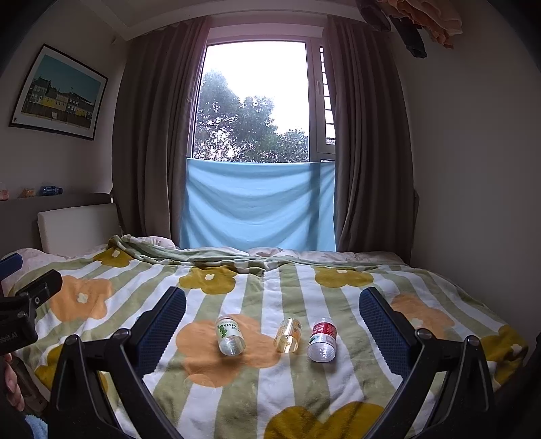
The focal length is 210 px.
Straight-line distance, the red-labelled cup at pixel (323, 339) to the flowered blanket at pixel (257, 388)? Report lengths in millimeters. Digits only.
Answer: 178
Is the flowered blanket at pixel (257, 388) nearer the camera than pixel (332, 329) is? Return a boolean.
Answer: True
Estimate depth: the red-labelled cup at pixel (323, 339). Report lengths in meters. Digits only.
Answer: 0.402
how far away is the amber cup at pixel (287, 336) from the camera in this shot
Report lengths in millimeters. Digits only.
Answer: 443
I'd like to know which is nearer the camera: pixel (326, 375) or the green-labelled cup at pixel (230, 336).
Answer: pixel (326, 375)
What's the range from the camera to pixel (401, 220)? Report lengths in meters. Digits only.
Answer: 1.229
